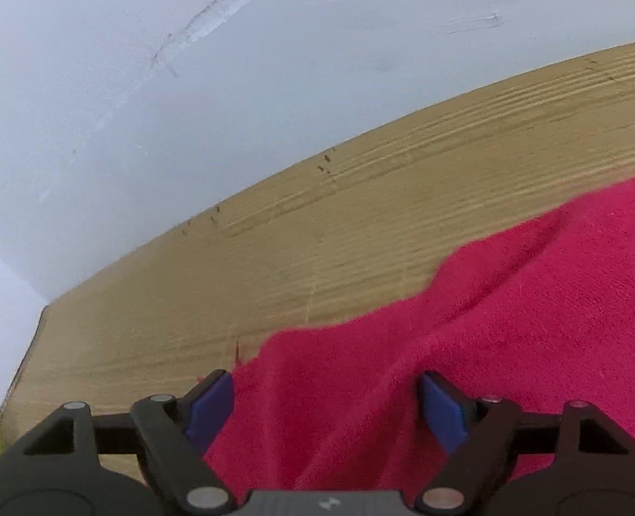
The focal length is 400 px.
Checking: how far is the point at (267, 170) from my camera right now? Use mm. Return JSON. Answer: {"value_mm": 419}
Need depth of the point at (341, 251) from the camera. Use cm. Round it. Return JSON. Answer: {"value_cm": 27}
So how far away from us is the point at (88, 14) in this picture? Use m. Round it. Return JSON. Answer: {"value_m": 0.30}
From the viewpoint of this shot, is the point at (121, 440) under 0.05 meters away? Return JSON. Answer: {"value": false}
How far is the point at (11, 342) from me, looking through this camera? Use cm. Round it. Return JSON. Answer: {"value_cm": 63}
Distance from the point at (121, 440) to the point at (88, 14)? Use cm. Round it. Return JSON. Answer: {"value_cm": 41}
